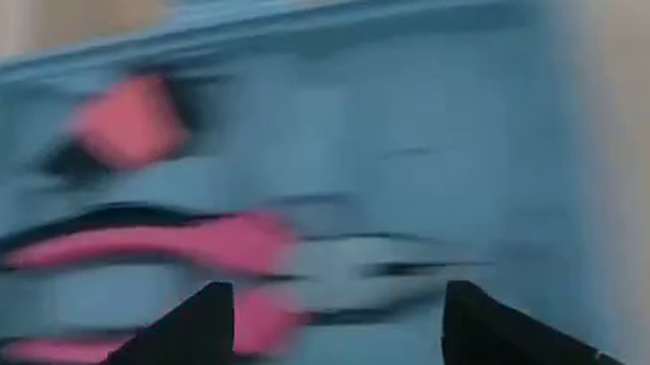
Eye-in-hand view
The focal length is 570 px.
**Question:** Looking at this photo, what's the depth of the surface at (439, 302)?
Options: 34 cm | 8 cm | 17 cm | 4 cm
**Answer:** 17 cm

**Question:** Need depth of the surface at (578, 318) from the camera.
Options: 17 cm | 35 cm | 8 cm
**Answer:** 17 cm

**Question:** For this image, determine the depth of the surface at (499, 36).
Options: 12 cm | 32 cm | 19 cm
**Answer:** 19 cm

**Question:** Guess how far the surface at (115, 78) is from the lens.
Options: 10 cm | 5 cm | 21 cm | 3 cm
**Answer:** 21 cm

**Question:** Camera-to-surface at (522, 111) range?
Options: 19 cm | 54 cm | 27 cm | 38 cm
**Answer:** 19 cm

**Question:** Work out how far the surface at (590, 94) is from the camera's viewpoint.
Options: 31 cm | 19 cm | 12 cm
**Answer:** 19 cm

**Question:** Taking depth into account, what's the distance between the surface at (115, 78) and the surface at (590, 94)?
Options: 31 cm | 59 cm | 16 cm | 113 cm
**Answer:** 16 cm

